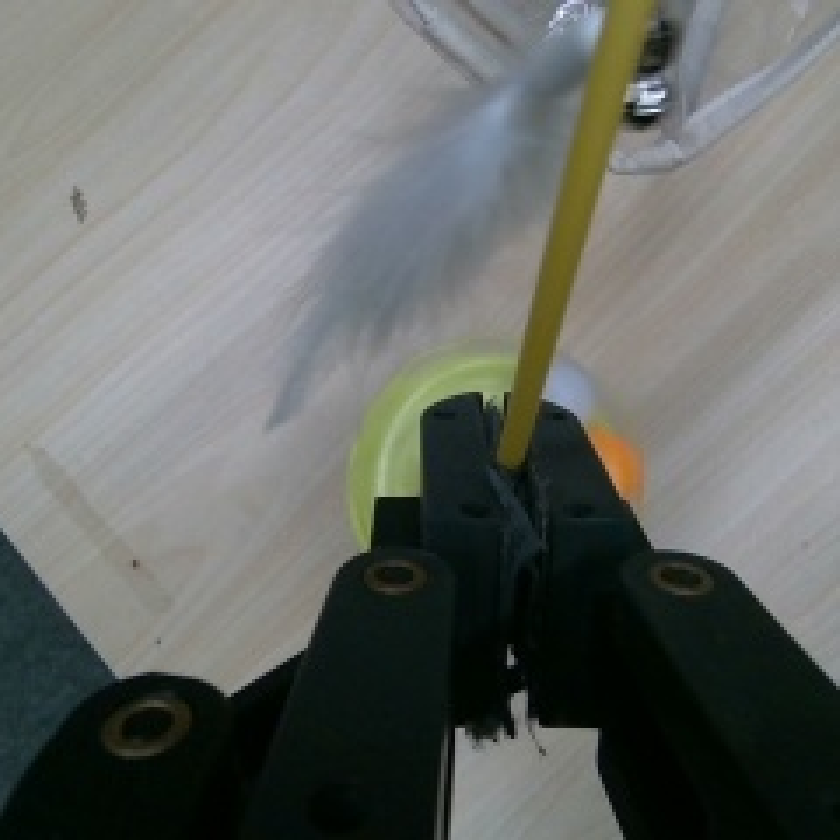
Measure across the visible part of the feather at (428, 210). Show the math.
Actual size ≈ 5.5 cm
Edges: (390, 169), (480, 267)
Apparent size = √((480 - 390)² + (267 - 169)²) = 133 px
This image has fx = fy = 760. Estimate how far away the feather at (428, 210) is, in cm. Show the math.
Distance = focal length · actual size / apparent size = 760 · 5.5 / 133 = 31.4 cm
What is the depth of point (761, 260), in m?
0.290
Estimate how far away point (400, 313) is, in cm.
30.1
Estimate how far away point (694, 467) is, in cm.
28.5
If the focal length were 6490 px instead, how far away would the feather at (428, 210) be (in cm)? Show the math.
Distance = focal length · actual size / apparent size = 6490 · 5.5 / 133 = 268.4 cm
